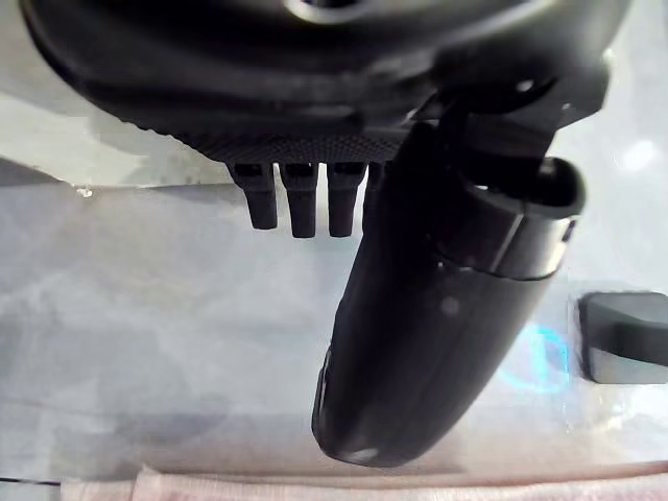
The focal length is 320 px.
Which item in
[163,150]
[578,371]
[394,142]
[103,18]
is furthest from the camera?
[578,371]

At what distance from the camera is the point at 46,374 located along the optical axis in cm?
25.2

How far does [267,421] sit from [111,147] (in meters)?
0.20

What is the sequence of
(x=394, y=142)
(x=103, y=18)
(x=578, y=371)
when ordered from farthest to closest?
(x=578, y=371)
(x=394, y=142)
(x=103, y=18)

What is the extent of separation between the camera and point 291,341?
0.24 m

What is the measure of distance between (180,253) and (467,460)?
266mm

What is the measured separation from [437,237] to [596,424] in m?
0.27

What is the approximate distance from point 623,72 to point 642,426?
25.8 centimetres

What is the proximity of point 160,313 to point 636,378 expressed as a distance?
13.76 inches

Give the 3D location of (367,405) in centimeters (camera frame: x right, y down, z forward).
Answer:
(0.4, 3.2, 7.0)

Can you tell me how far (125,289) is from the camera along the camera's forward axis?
25.2 centimetres

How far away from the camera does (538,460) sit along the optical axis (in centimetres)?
22.4

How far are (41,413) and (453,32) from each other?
0.37 meters

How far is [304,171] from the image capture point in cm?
13.2

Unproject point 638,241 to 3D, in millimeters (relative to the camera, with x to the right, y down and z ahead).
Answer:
(209, -14, 228)

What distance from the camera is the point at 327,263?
0.797 feet

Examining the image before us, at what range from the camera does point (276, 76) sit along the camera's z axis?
0.146ft

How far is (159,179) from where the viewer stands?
9.21 inches

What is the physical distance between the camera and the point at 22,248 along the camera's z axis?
259 mm

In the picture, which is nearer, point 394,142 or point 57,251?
point 394,142

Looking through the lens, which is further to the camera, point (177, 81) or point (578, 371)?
point (578, 371)

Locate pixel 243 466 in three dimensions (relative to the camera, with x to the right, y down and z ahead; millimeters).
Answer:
(-78, 153, 237)

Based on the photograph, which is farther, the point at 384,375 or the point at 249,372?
the point at 249,372
